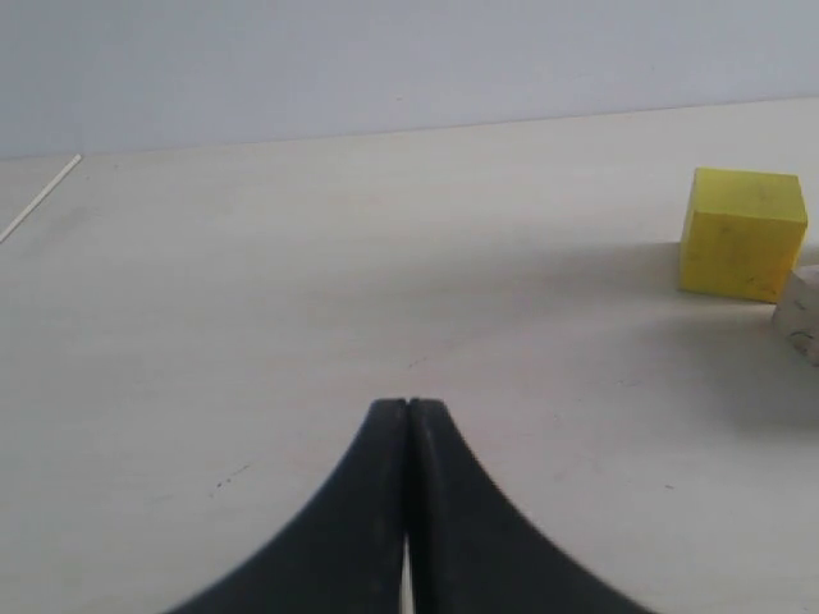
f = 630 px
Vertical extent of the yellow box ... 0.060 m
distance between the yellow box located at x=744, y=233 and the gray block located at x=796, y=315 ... 0.054 m
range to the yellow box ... 0.373 m
